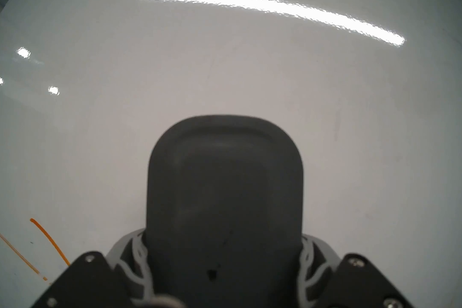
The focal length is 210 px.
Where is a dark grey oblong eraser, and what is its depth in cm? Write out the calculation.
Pixel: (224, 194)
Edges: (145, 244), (300, 251)
Size in the image = sqrt((300 - 145)^2 + (251 - 244)^2) = 155 px
Physical size: about 7.5 cm
Depth = focal length * physical size / size in the image = 210 * 7.5 / 155 = 10.2 cm
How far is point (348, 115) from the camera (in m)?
0.219
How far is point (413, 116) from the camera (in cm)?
21.0
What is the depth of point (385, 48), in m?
0.212
